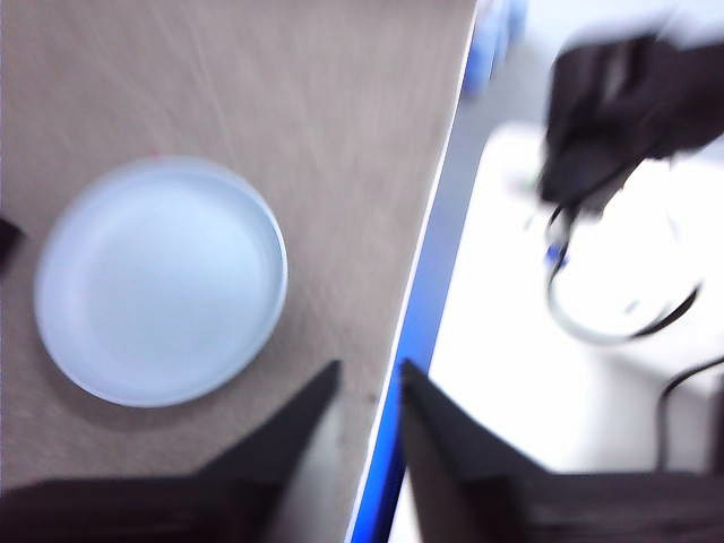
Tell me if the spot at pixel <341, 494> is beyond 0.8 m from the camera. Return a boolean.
False
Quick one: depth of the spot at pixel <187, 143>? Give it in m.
0.479
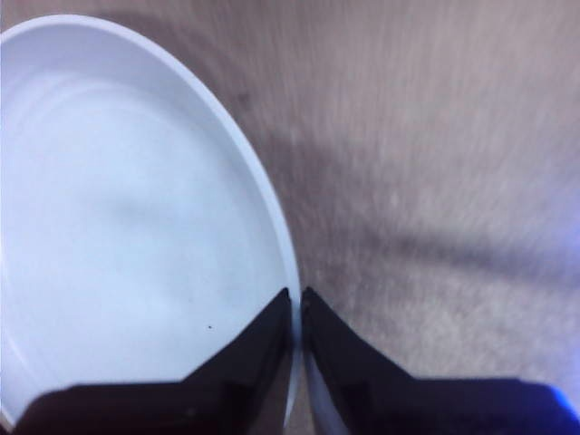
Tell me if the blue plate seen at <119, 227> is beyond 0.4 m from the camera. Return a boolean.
False
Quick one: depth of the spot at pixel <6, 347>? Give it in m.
0.209
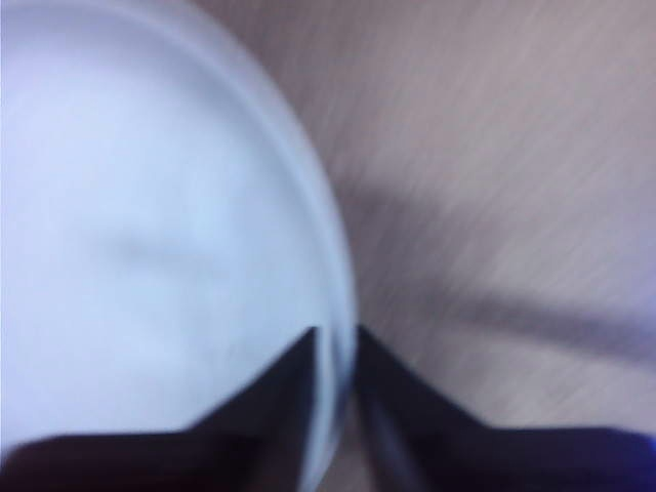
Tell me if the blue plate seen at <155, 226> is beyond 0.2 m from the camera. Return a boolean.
False
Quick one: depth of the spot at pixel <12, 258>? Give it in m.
0.166
